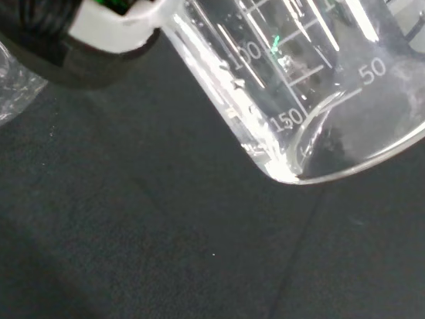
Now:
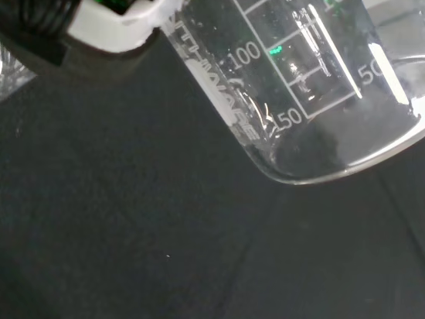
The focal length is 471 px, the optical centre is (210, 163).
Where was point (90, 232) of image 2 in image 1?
[129, 231]
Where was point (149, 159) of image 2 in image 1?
[185, 159]
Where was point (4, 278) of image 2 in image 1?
[45, 276]
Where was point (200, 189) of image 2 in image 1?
[242, 187]
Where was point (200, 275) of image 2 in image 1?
[250, 274]
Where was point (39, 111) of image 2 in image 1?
[71, 116]
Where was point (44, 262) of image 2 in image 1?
[85, 260]
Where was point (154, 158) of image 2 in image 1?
[190, 158]
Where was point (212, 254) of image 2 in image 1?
[262, 252]
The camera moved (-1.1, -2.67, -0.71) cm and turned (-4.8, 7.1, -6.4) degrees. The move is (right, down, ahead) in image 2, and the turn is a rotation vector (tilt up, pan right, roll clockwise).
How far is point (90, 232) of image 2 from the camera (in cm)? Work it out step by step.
Match in image 1: (129, 231)
Lens distortion: small
Corrected for the turn = (129, 231) rotated by (4.8, -7.1, 6.4) degrees = (63, 180)
Shift in y = 180 − 232 = -52 px
Pixels from centre = 180 − 163 = 17 px
Depth = (focal length × move down − pixels from centre × move ahead) ÷ shift = (471 × (-2.67) − 17 × (-0.71)) ÷ (-52) = (-1257.57 − (-12.07)) ÷ (-52) = -1245.5 ÷ (-52) = 24.0 cm
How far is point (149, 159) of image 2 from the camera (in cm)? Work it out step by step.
Match in image 1: (185, 159)
Lens distortion: small
Corrected for the turn = (185, 159) rotated by (4.8, -7.1, 6.4) degrees = (128, 113)
Shift in y = 113 − 159 = -46 px
Pixels from centre = 113 − 163 = -50 px
Depth = (focal length × move down − pixels from centre × move ahead) ÷ shift = (471 × (-2.67) − (-50) × (-0.71)) ÷ (-46) = (-1257.57 − 35.5) ÷ (-46) = -1293.07 ÷ (-46) = 28.1 cm
